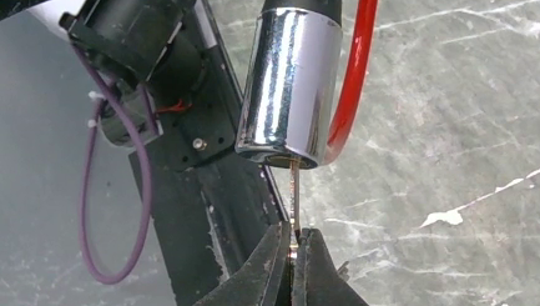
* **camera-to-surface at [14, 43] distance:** 68.3 centimetres
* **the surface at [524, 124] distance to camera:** 42.4 centimetres
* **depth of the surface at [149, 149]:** 55.5 centimetres
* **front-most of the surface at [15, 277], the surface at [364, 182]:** The surface at [364, 182]
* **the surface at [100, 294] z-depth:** 52.6 centimetres
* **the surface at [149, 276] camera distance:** 51.1 centimetres
